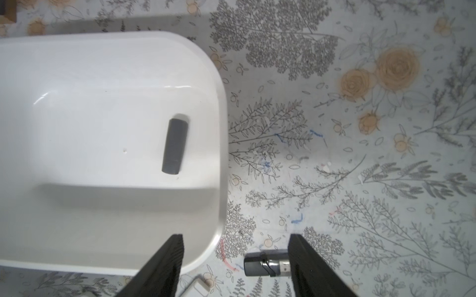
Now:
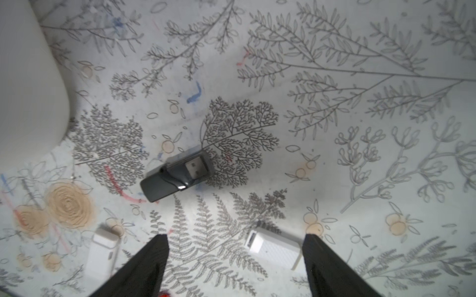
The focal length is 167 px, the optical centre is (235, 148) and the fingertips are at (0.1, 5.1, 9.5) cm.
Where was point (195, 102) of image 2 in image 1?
[296, 224]
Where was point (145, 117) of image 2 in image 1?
[261, 220]
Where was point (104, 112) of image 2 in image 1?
[235, 207]
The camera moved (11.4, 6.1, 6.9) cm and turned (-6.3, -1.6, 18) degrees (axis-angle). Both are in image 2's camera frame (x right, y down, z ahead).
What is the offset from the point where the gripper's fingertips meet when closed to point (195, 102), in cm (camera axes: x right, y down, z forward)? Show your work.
Same point in image 1: (296, 224)
Lens distortion: small
With the camera's turn undone = (296, 224) rotated by (6.3, 1.6, -18) degrees = (316, 182)
Disparity in x = 316 - 195 = 121 px
Pixels from centre = 316 - 235 = 81 px
Depth = (focal length * move right - pixels from centre * move ahead) / disparity = (167 * 11.4 - 81 * 6.9) / 121 = (1903.8 - 558.9) / 121 = 1344.9 / 121 = 11.1 cm
Right of the camera: about -2.7 cm
Down from the camera: about -2.9 cm
From the fingertips = (right, down, depth) - fingertips = (-2.7, -2.9, 11.1) - (0.1, 5.1, 9.5) = (-2.8, -8.0, 1.6) cm
Between the fingers? no
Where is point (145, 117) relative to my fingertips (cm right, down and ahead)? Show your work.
Same point in image 1: (261, 220)
Lens distortion: small
With the camera's turn undone = (261, 220) rotated by (6.3, 1.6, -18) degrees = (282, 188)
Disparity in x = 282 - 145 = 137 px
Pixels from centre = 282 - 235 = 47 px
Depth = (focal length * move right - pixels from centre * move ahead) / disparity = (167 * 11.4 - 47 * 6.9) / 137 = (1903.8 - 324.3) / 137 = 1579.5 / 137 = 11.5 cm
Right of the camera = (x - centre x) * depth / focal length = (145 - 235) * 11.5 / 167 = -6.2 cm
Down from the camera = (y - centre y) * depth / focal length = (117 - 148) * 11.5 / 167 = -2.1 cm
From the fingertips = (right, down, depth) - fingertips = (-6.2, -2.1, 11.5) - (0.1, 5.1, 9.5) = (-6.3, -7.2, 2.0) cm
Between the fingers? no
